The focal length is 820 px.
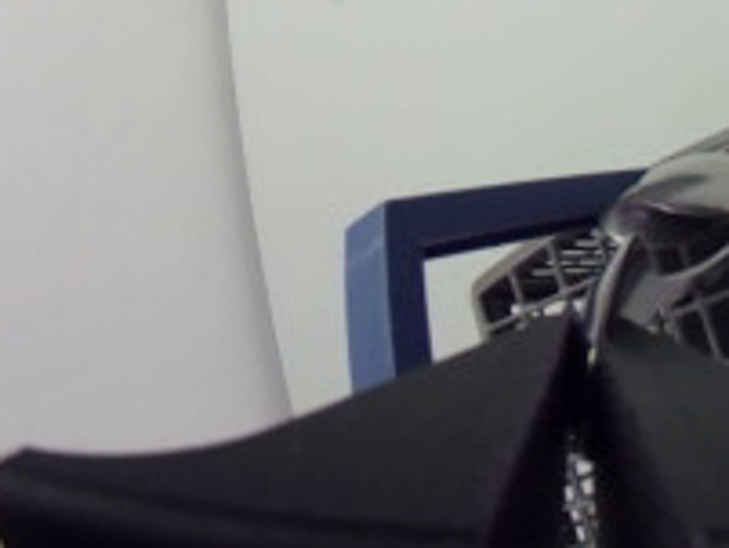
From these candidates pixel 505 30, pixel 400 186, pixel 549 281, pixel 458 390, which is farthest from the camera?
pixel 400 186

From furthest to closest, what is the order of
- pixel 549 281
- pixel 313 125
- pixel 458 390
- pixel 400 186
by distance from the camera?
pixel 313 125 → pixel 400 186 → pixel 549 281 → pixel 458 390

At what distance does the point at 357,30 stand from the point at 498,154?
0.563 ft

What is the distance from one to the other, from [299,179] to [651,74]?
325 mm

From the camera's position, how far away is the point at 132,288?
0.628 metres

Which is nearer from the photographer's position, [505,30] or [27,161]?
[505,30]

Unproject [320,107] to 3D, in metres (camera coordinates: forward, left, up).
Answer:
(0.588, 0.033, 0.119)

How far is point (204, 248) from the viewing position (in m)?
0.674

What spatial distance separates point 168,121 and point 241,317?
17.8 cm

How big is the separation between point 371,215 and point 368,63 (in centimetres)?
39.1

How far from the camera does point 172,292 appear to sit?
646mm

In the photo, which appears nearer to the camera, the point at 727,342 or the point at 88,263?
the point at 727,342

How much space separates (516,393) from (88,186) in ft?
2.005

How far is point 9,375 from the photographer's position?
0.553 metres

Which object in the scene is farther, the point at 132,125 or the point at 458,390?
the point at 132,125

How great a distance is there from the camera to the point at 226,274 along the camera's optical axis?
0.675 m

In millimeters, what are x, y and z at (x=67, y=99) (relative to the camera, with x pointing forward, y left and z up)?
(646, 253, 132)

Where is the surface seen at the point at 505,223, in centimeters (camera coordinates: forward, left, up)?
(17.8, -3.1, 1.1)

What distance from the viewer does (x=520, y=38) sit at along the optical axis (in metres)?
0.413

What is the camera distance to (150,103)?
2.261 ft

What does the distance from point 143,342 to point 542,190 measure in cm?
48.7

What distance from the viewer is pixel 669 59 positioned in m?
0.336

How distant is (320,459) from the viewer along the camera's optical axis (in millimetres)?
58
